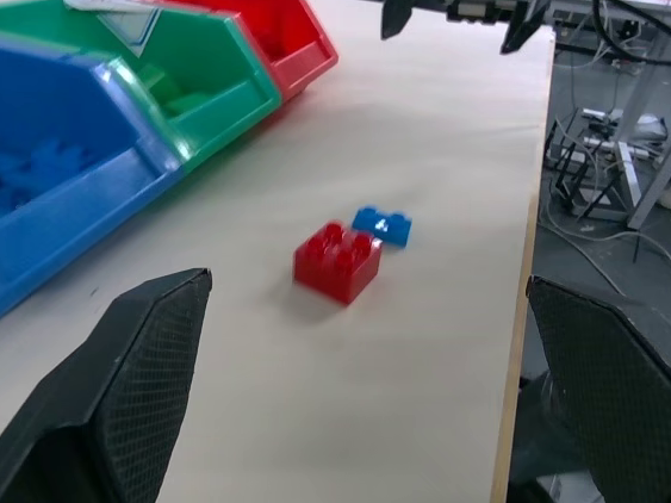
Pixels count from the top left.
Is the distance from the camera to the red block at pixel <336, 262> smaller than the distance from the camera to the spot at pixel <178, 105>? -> Yes.
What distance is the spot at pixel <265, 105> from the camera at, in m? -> Its depth is about 0.323 meters.
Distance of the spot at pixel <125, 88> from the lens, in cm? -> About 23.7 centimeters.
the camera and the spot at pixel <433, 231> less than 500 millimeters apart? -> Yes.
